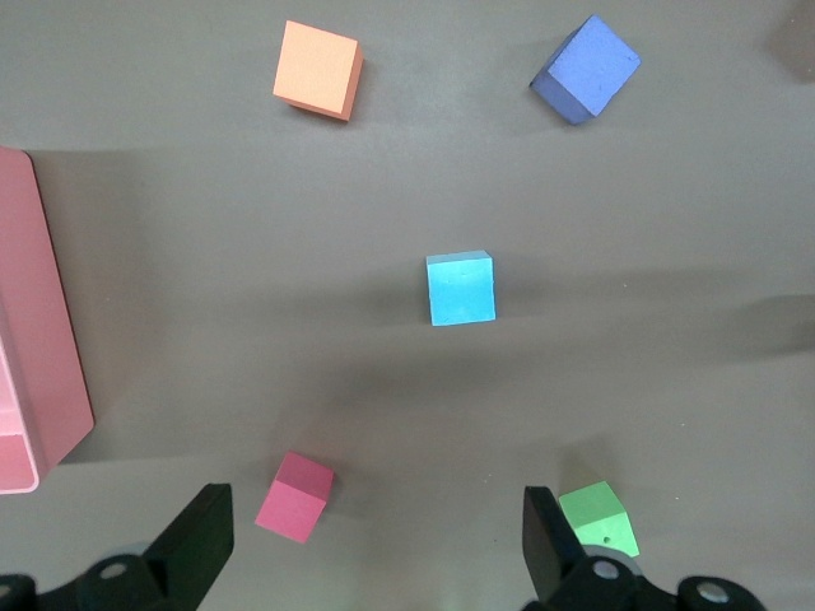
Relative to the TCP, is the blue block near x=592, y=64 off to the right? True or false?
true

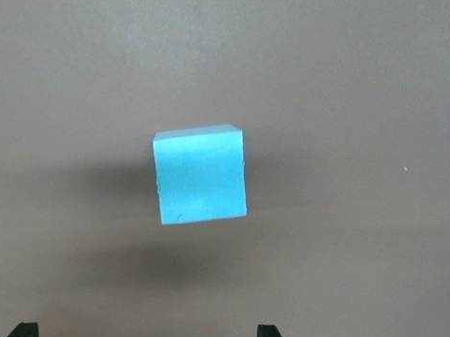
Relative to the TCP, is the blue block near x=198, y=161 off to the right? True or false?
true

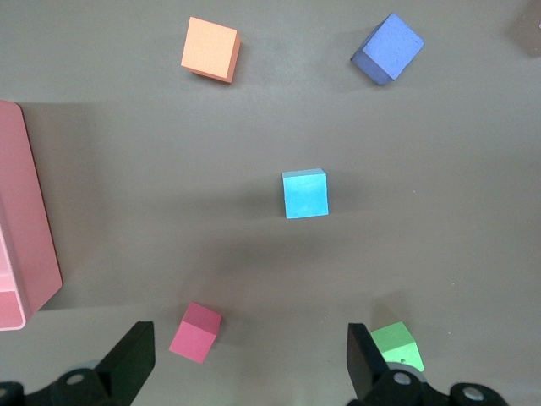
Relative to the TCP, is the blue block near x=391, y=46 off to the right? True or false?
true

